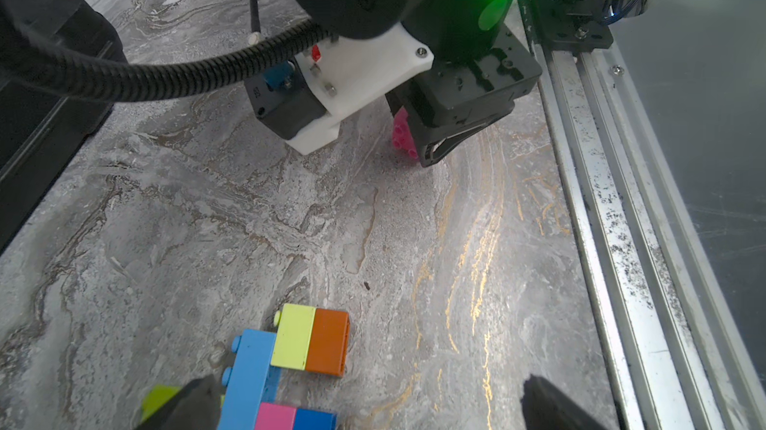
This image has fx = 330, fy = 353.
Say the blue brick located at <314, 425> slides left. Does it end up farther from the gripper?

yes

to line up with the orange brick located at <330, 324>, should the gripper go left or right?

left

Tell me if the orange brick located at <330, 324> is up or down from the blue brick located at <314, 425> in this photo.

up

